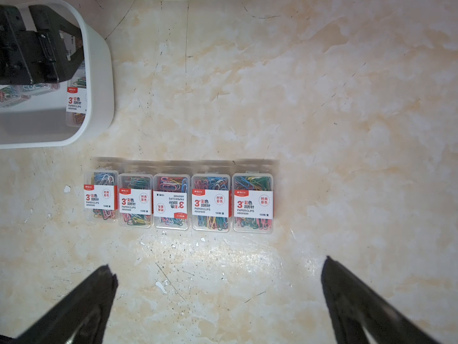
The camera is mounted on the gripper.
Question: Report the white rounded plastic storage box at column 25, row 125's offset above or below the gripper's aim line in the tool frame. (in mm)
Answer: 30 down

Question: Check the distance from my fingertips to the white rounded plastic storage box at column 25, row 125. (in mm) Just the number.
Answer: 413

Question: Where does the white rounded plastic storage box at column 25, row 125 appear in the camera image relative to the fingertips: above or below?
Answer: above

